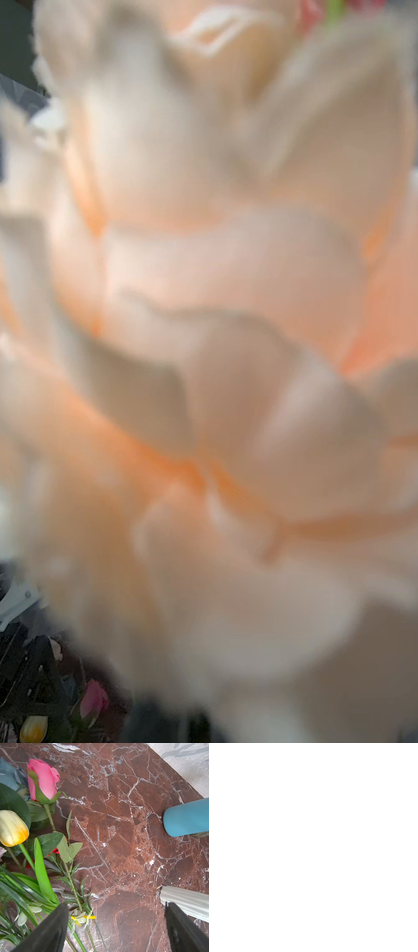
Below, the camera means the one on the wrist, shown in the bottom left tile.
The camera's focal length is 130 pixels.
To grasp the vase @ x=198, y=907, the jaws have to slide right.
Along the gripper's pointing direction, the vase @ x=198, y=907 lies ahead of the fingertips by 6 in.
